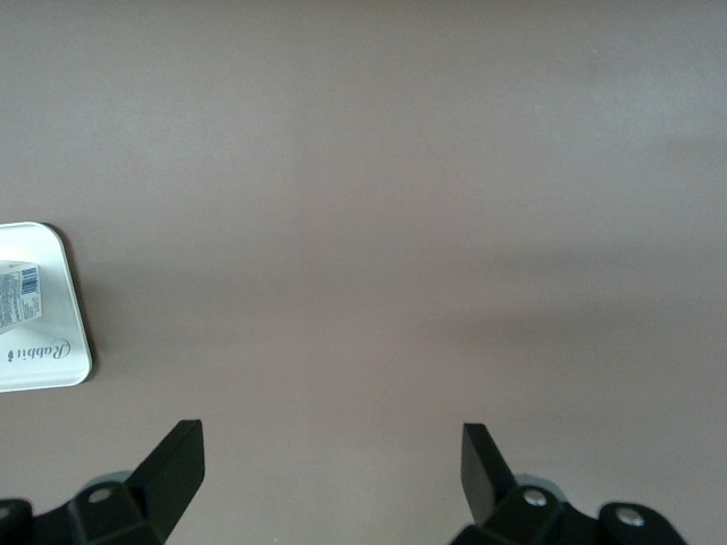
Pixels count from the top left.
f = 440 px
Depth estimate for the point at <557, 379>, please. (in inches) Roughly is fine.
approximately 23 in
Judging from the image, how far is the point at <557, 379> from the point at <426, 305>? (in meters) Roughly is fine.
approximately 0.21 m
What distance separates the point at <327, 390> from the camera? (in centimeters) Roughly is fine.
approximately 59 cm
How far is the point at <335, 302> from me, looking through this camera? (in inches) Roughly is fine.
approximately 22 in
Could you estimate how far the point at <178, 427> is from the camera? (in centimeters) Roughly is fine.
approximately 14 cm
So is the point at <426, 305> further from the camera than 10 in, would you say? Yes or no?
yes
